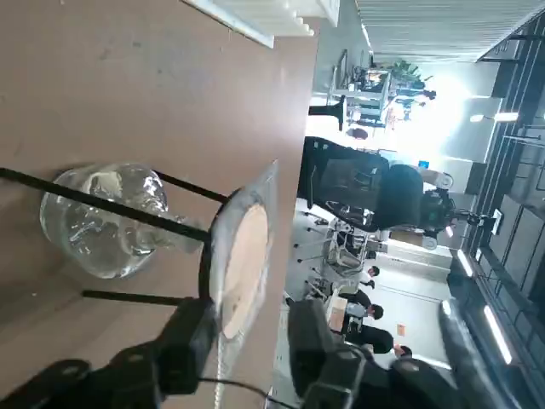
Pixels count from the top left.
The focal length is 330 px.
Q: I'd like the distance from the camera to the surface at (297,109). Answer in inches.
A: 26.8 in
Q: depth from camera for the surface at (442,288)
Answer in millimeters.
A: 5845 mm
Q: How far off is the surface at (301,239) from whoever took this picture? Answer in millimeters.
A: 4193 mm
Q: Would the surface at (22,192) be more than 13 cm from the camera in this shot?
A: yes
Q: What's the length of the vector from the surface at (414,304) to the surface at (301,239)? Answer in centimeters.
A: 301.3 cm
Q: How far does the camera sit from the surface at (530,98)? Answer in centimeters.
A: 478.9 cm
